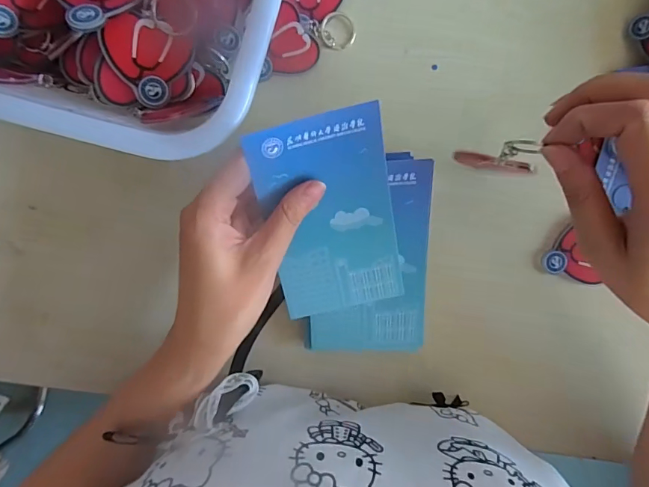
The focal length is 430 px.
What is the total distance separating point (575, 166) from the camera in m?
0.20

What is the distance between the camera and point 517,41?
0.30m

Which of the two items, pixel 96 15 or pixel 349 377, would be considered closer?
pixel 96 15

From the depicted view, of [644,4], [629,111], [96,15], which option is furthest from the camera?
[644,4]

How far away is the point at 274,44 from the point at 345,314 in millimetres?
195

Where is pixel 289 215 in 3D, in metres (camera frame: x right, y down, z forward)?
(-0.020, -0.016, 0.243)

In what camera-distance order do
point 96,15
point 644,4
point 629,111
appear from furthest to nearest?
point 644,4 → point 96,15 → point 629,111

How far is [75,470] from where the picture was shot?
0.27 m

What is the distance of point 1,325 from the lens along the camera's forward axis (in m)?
0.33

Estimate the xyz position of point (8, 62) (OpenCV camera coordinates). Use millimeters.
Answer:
(-204, -118, 273)

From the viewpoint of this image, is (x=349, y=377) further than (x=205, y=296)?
Yes

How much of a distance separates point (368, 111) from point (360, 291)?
122 millimetres

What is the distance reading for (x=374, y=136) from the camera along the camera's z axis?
24.4cm

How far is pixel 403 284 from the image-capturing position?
11.56 inches

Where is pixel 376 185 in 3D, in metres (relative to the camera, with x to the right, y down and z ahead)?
(0.032, -0.037, 0.260)

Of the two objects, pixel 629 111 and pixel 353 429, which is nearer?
pixel 629 111

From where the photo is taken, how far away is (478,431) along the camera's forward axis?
0.27m

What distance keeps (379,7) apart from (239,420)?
0.29 metres

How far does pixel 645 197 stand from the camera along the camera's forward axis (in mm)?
182

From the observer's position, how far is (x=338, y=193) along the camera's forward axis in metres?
0.26

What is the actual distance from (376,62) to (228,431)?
25.8cm

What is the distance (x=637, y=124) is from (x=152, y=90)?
0.25 metres
